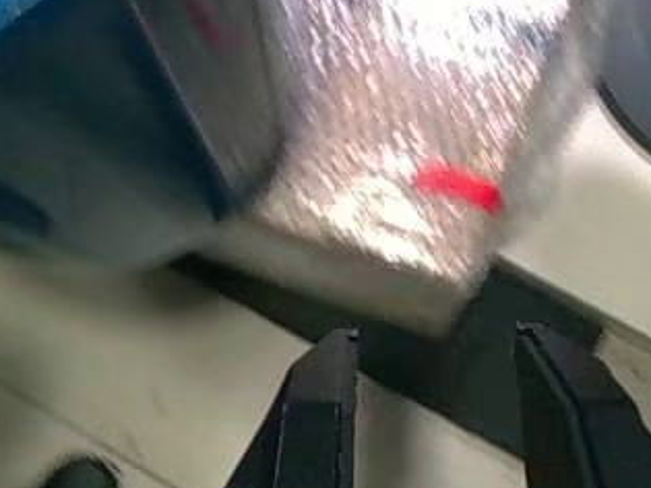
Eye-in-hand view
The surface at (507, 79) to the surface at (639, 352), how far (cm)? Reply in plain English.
Close to 31.9 cm.

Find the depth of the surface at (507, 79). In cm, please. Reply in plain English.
It's 46.6 cm away.

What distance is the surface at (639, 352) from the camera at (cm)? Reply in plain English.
The camera is 67.9 cm from the surface at (639, 352).

